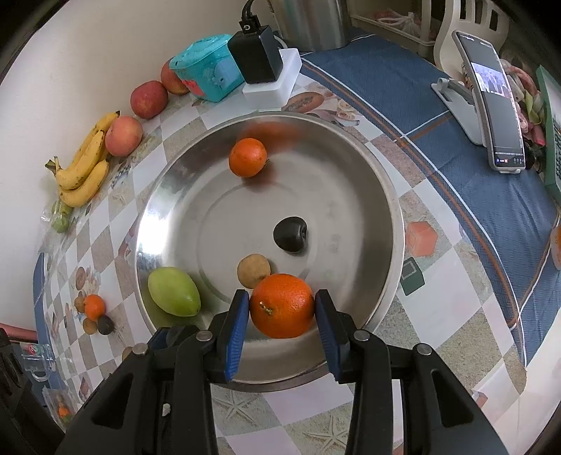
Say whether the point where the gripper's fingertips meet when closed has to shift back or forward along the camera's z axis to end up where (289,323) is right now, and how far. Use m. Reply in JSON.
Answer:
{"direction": "back", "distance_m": 0.018}

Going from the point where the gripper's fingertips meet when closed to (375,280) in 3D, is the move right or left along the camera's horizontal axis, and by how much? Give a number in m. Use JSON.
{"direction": "right", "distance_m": 0.062}

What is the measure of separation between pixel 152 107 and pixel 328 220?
1.153 ft

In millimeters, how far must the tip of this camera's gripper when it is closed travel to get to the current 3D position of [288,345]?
47

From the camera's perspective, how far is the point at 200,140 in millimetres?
189

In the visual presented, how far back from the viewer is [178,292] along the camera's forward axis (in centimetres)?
15.5

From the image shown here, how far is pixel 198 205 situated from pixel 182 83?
247mm

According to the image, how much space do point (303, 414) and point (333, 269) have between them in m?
0.13

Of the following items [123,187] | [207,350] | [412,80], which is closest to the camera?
[207,350]

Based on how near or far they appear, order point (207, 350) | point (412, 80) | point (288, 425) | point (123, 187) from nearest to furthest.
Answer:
point (207, 350)
point (288, 425)
point (412, 80)
point (123, 187)

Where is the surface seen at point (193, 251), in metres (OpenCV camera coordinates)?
(-0.083, 0.010, 0.195)

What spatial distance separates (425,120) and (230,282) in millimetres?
262

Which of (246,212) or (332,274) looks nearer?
(332,274)

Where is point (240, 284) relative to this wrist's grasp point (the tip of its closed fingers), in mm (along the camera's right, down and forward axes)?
(-33, 0, 46)

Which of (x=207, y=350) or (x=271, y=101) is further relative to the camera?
(x=271, y=101)

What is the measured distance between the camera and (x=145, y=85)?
0.821 feet

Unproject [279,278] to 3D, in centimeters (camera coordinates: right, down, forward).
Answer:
(0.0, 2.2, 12.2)

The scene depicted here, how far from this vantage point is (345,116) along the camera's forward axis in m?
0.19

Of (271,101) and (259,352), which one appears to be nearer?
(259,352)

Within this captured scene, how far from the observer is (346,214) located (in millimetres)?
164

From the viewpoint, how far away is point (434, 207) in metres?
0.15

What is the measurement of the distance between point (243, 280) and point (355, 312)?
3.28 inches

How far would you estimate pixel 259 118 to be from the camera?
7.00 inches

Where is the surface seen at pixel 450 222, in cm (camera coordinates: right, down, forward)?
(14.4, -1.5, 14.0)

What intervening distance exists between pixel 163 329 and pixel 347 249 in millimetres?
151

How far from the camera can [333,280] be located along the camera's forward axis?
156 millimetres

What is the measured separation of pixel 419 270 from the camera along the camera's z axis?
5.52 inches
